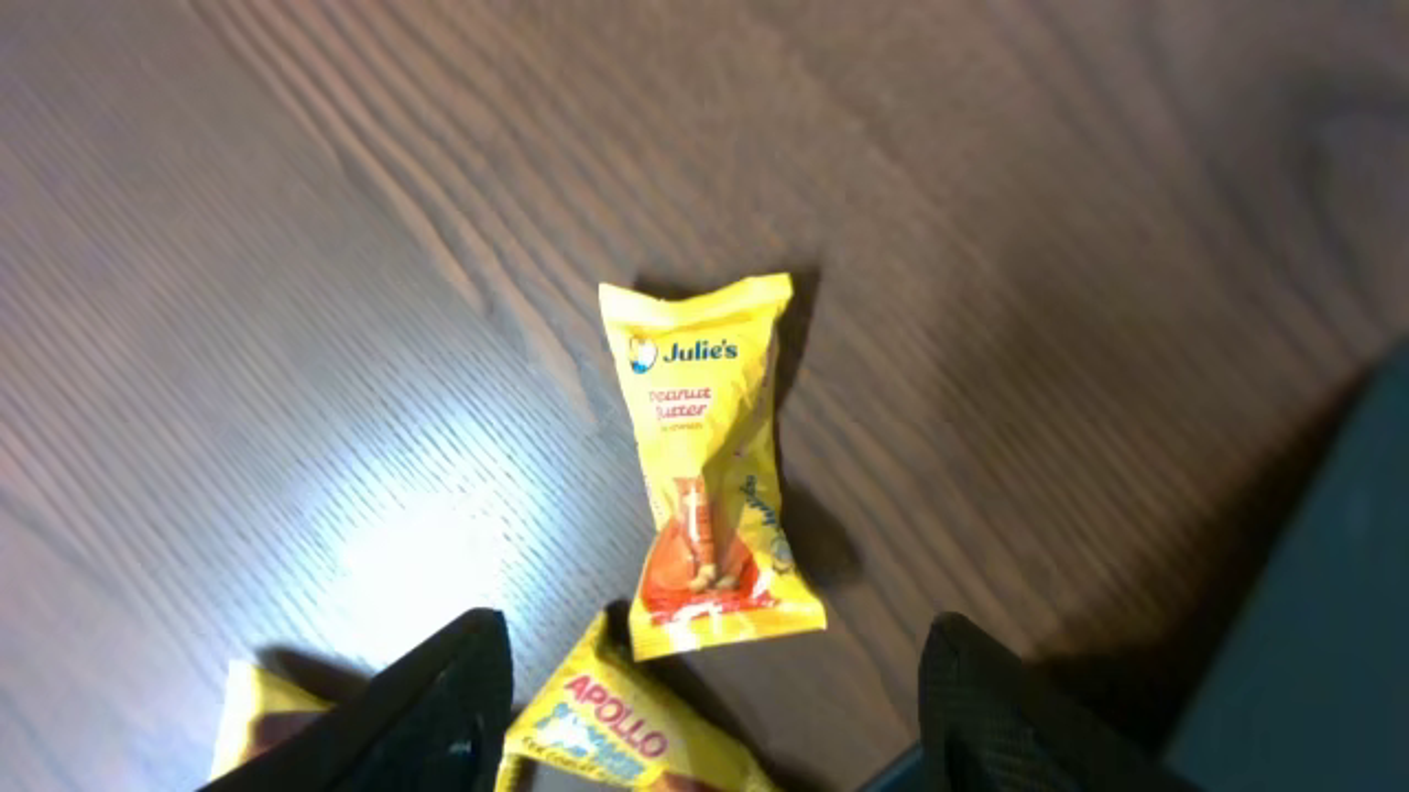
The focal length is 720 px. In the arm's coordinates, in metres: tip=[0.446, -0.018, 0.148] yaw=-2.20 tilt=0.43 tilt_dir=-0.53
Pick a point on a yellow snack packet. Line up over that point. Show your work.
Yellow snack packet: pixel (721, 592)
Going straight down, the gripper lands at: (725, 491)
Error right in the image ~ -0.001 m
Error up in the image ~ -0.031 m
Image right, in the arm's axes = (cos(yaw), sin(yaw)) = (cos(-2.20), sin(-2.20)) = (-0.589, -0.808)
Image up, in the arm's axes = (-sin(yaw), cos(yaw)) = (0.808, -0.589)
Move = error right * image right + error up * image up = -0.001 * (-0.589, -0.808) + (-0.031) * (0.808, -0.589) = (-0.024, 0.019) m
New position = tip + move = (0.446, -0.018) + (-0.024, 0.019) = (0.422, 0.001) m
Distance to move = sqrt((-0.024)**2 + 0.019**2) = 0.031 m
Lined up already (within 0.02 m)? 0.031 >= 0.02, so no
